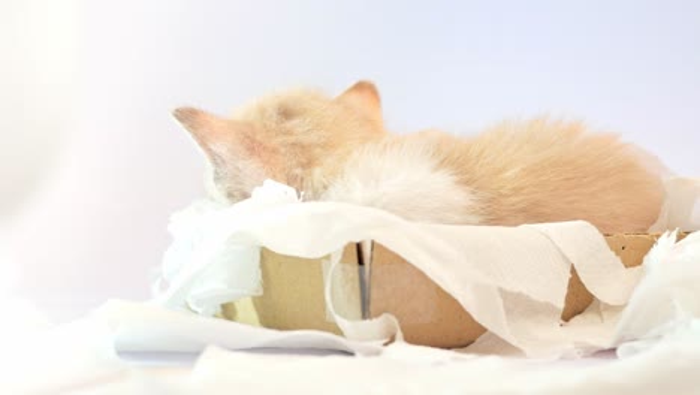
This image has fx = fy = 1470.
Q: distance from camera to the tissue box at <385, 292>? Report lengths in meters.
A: 0.545 meters
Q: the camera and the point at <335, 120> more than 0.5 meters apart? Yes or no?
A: yes
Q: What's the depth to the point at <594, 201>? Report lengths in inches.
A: 23.8 inches
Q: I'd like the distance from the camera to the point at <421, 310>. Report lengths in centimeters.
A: 55.2 centimeters
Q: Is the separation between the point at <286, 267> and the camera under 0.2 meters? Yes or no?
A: no
